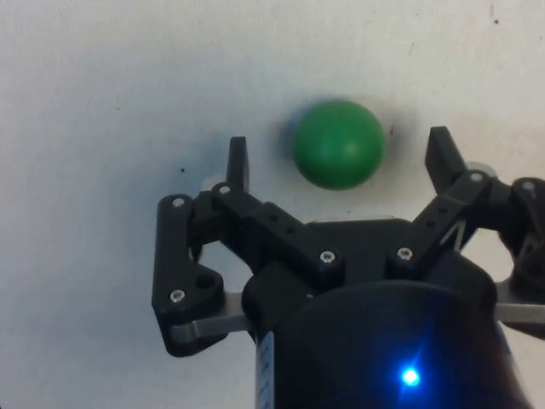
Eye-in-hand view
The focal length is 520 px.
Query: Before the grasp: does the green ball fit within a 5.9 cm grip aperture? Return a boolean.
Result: True
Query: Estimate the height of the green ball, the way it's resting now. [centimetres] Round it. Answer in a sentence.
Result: Its top is 4 cm up.
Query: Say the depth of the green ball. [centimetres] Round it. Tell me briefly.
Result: 23 cm, roughly.
